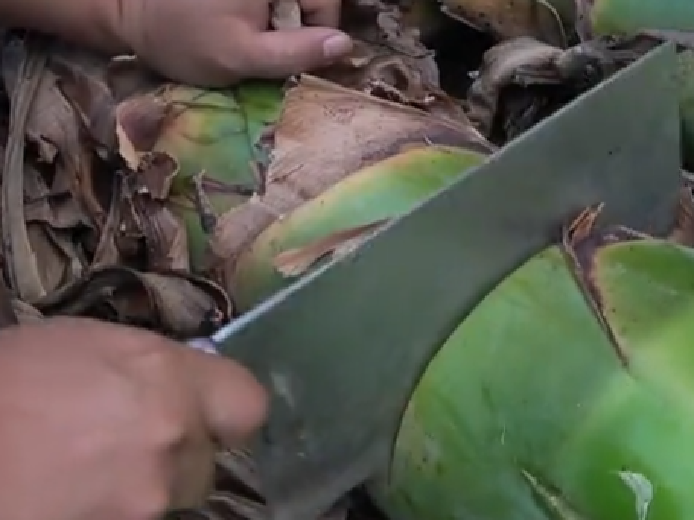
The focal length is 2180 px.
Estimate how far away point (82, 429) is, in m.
0.708
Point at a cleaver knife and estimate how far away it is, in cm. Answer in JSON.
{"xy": [437, 282], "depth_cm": 77.3}
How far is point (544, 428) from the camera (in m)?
0.766
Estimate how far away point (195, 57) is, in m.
0.880
